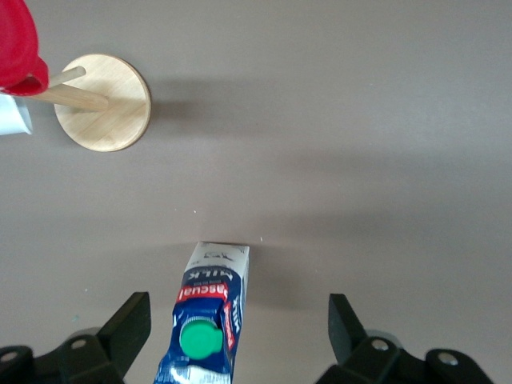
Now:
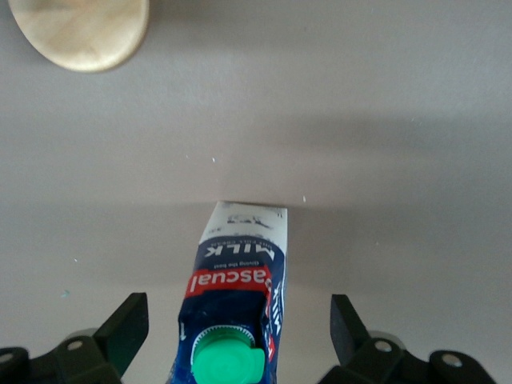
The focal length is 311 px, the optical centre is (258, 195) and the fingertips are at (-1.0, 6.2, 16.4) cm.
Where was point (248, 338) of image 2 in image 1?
[212, 324]
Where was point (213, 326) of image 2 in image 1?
[193, 317]
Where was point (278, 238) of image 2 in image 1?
[237, 266]
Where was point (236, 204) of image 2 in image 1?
[211, 243]
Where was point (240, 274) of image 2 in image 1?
[209, 288]
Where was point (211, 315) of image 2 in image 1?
[192, 311]
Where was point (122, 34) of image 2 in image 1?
[131, 127]
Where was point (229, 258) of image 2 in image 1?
[203, 279]
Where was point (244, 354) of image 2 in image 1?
[210, 333]
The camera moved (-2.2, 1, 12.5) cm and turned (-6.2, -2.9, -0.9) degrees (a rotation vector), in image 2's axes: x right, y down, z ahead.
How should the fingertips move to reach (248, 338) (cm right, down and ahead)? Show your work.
In image 1: (212, 324)
Lens distortion: small
Without the rotation = (212, 324) rotated by (6.2, 2.9, 0.9) degrees = (228, 285)
Parallax in y = 285 - 338 = -53 px
Pixels from centre = 285 - 195 = 90 px
Depth = (focal length · move down - pixels from centre · move ahead) / parallax = (311 · 1 - 90 · 12.5) / (-53) = (311 - 1125) / (-53) = -814 / (-53) = 15.4 cm
Right of the camera = (x - centre x) · depth / focal length = (248 - 258) · 15.4 / 311 = -0.5 cm
Down from the camera = (y - centre y) · depth / focal length = (338 - 195) · 15.4 / 311 = 7.1 cm
From the fingertips = (right, down, depth) - fingertips = (-0.5, 7.1, 15.4) - (-1.0, 6.2, 16.4) = (0.5, 0.9, -1.0) cm
Would closing now pinch that exact spot? yes
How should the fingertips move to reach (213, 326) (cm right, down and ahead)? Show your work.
In image 1: (193, 317)
Lens distortion: small
Without the rotation = (193, 317) rotated by (6.2, 2.9, 0.9) degrees = (210, 278)
Parallax in y = 278 - 326 = -48 px
Pixels from centre = 278 - 195 = 83 px
Depth = (focal length · move down - pixels from centre · move ahead) / parallax = (311 · 1 - 83 · 12.5) / (-48) = (311 - 1037.5) / (-48) = -726.5 / (-48) = 15.1 cm
Right of the camera = (x - centre x) · depth / focal length = (213 - 258) · 15.1 / 311 = -2.2 cm
Down from the camera = (y - centre y) · depth / focal length = (326 - 195) · 15.1 / 311 = 6.4 cm
From the fingertips = (right, down, depth) - fingertips = (-2.2, 6.4, 15.1) - (-1.0, 6.2, 16.4) = (-1.2, 0.2, -1.3) cm
Would closing now pinch that exact spot? yes
